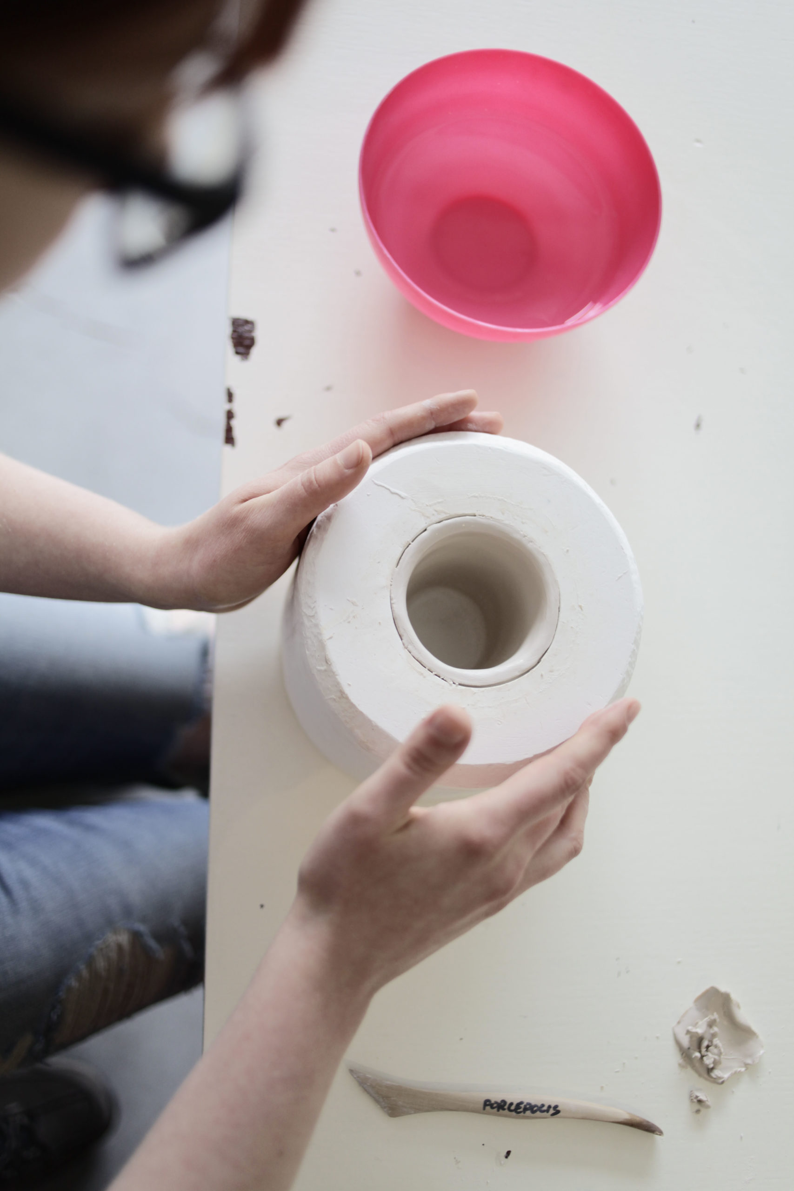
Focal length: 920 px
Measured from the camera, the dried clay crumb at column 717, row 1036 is 48.6 cm away.
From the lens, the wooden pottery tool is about 46.4 cm away.
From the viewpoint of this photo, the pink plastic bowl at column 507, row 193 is 53.0 cm away.
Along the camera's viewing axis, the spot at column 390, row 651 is 37.9 cm out.
